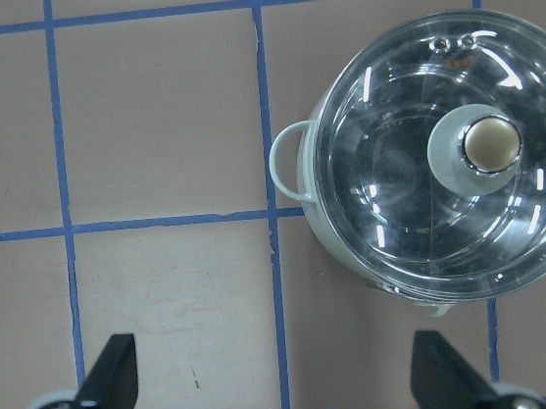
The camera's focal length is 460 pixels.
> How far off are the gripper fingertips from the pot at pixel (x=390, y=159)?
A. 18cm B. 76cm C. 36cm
C
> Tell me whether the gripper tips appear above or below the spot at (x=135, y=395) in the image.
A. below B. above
B
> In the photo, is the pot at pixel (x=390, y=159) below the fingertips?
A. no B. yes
A
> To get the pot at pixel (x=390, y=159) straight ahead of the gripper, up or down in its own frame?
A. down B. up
B
